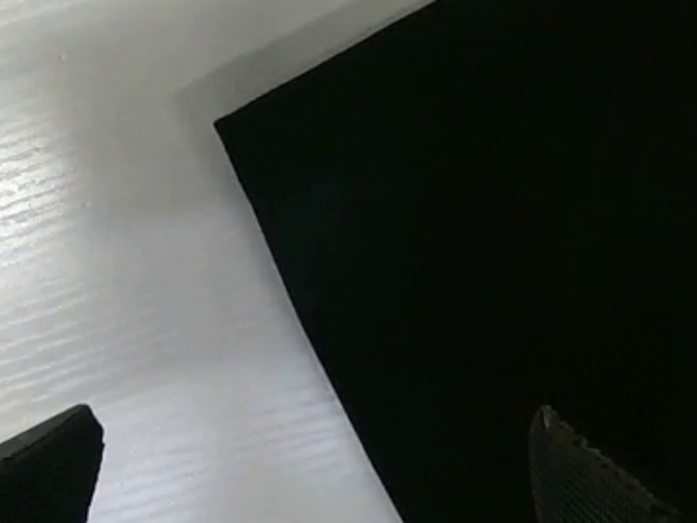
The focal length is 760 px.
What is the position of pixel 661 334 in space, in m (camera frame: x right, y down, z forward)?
(0.100, 0.023, 0.243)

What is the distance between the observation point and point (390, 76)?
0.207 m

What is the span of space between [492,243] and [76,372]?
0.413ft

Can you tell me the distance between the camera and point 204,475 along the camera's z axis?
23.1 cm

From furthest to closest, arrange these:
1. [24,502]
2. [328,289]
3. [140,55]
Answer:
[328,289] → [140,55] → [24,502]

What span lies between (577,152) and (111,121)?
12.9cm

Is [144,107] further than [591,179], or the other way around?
[591,179]

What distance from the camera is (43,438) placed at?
120 mm

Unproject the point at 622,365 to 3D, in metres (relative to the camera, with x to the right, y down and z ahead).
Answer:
(0.088, 0.034, 0.244)

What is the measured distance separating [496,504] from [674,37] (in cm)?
15.3

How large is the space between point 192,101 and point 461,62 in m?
0.072

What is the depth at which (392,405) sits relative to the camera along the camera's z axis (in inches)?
9.21

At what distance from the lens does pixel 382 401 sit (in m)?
0.233

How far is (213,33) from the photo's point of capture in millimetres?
199

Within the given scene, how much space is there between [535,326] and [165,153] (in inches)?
4.75

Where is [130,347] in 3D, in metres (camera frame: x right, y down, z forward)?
(-0.062, 0.025, 0.216)

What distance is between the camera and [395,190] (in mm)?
215

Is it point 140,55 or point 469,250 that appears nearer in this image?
point 140,55

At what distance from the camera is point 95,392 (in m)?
0.217

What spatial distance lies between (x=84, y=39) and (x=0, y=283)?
6.8cm

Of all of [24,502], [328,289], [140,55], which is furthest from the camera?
[328,289]

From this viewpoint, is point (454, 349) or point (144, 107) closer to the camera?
point (144, 107)

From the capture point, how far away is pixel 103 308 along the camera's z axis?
0.211m
